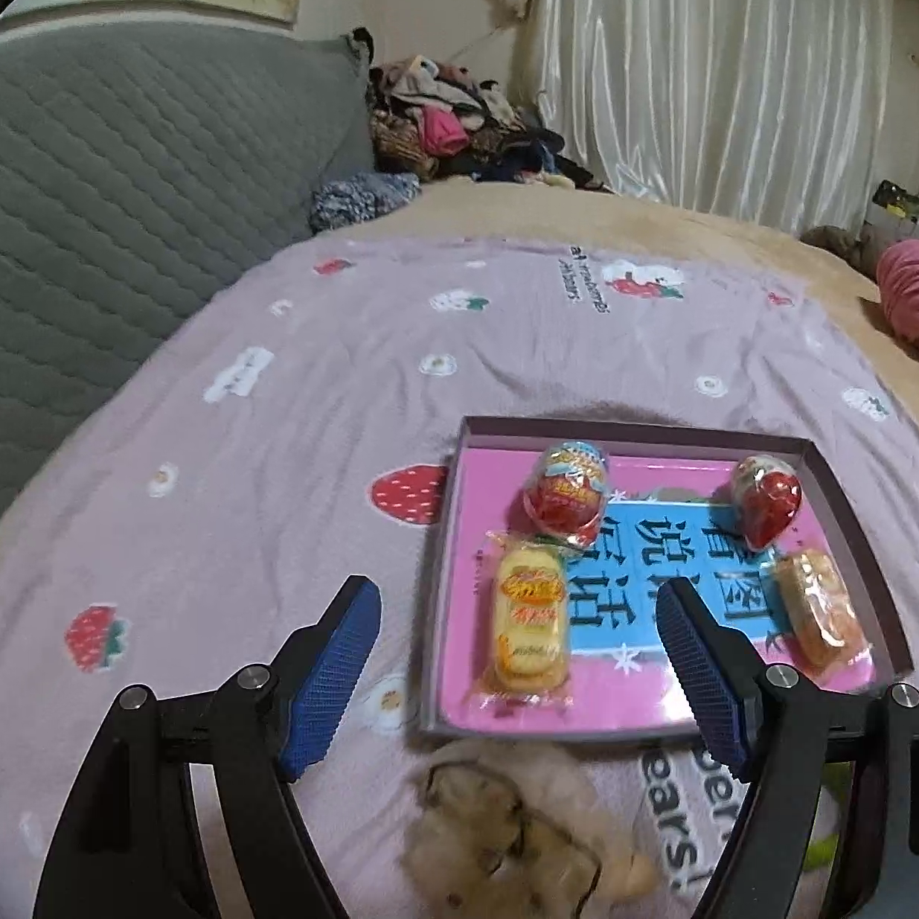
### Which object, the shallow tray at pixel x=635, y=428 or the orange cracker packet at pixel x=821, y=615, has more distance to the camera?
The shallow tray sits farther back.

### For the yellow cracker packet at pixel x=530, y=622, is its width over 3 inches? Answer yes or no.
no

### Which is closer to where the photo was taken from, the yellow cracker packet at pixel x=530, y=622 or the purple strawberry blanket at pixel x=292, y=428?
It looks like the yellow cracker packet is nearer.

